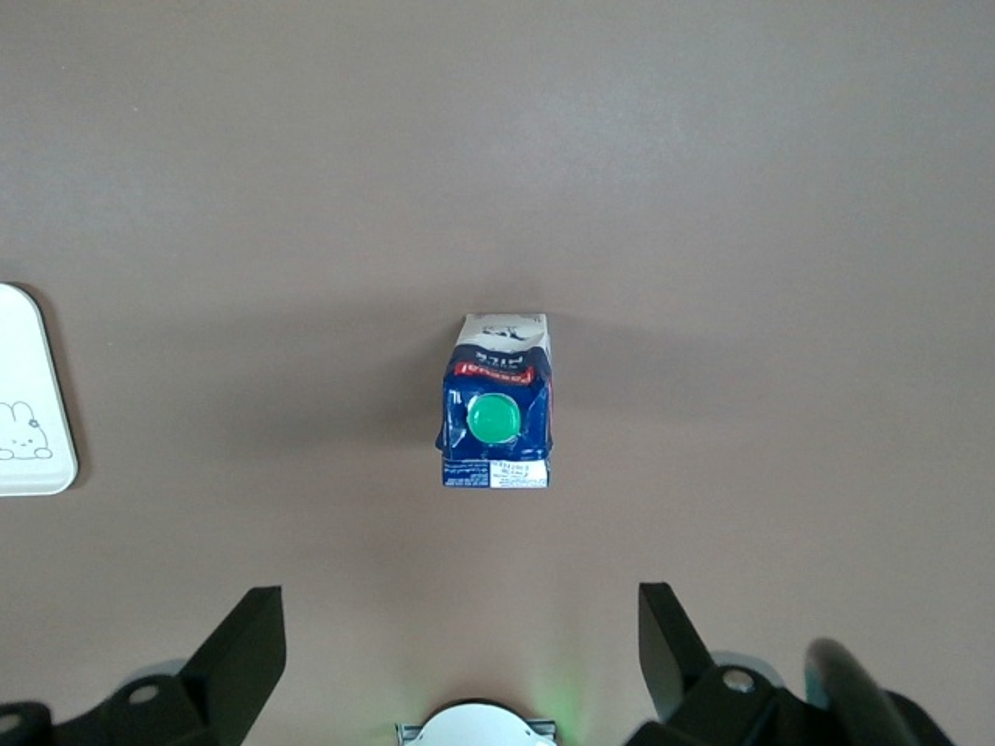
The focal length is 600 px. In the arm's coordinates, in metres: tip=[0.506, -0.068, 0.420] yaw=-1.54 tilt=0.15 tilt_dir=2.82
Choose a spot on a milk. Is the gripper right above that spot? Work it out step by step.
Milk: pixel (495, 404)
Spot straight below the gripper: (503, 349)
Gap right in the picture ≈ -0.003 m
Gap up in the picture ≈ -0.018 m
Picture right, in the arm's axes = (cos(yaw), sin(yaw)) = (cos(-1.54), sin(-1.54)) = (0.031, -1.000)
Picture up, in the arm's axes = (-sin(yaw), cos(yaw)) = (1.000, 0.031)
Move = gap right × picture right + gap up × picture up = -0.003 × (0.031, -1.000) + (-0.018) × (1.000, 0.031) = (-0.018, 0.002) m
Target = tip + move = (0.506, -0.068) + (-0.018, 0.002) = (0.488, -0.066) m
Length of the move = √((-0.018)² + 0.002²) = 0.018 m
Lined up (within 0.02 m)? 0.018 < 0.02, so yes
